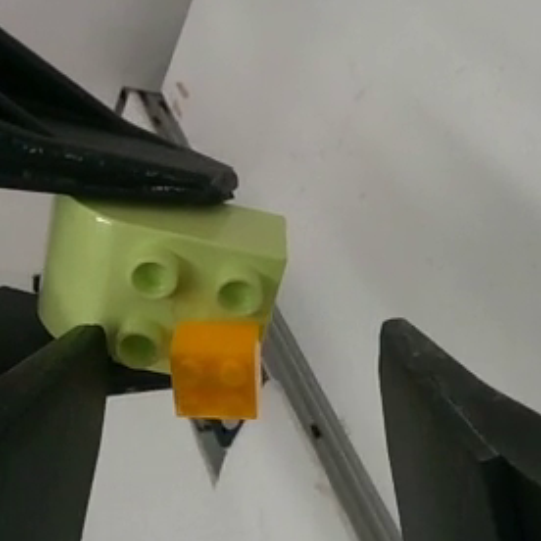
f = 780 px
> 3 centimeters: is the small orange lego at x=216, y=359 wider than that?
No.
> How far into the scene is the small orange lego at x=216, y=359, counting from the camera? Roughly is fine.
14 centimeters.
